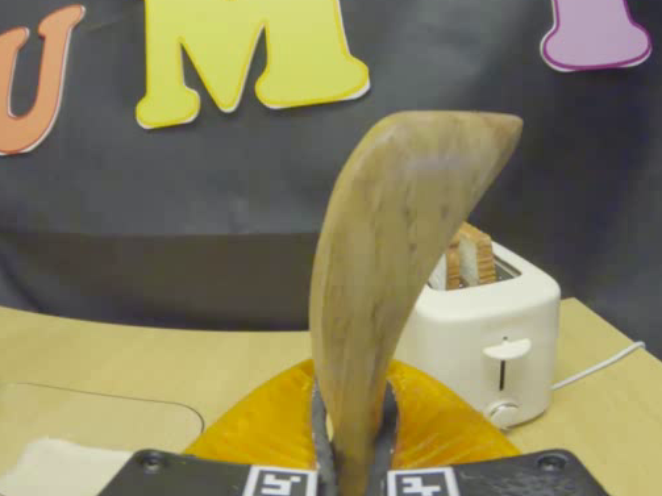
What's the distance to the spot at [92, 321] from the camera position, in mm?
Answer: Approximately 674 millimetres.
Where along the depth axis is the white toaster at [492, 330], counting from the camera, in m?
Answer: Approximately 0.29 metres.
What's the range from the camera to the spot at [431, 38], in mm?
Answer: Approximately 425 millimetres.
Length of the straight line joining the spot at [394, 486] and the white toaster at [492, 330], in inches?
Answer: Approximately 10 inches.
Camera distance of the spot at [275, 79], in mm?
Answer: Approximately 487 millimetres.
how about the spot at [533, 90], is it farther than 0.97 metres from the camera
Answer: Nope.
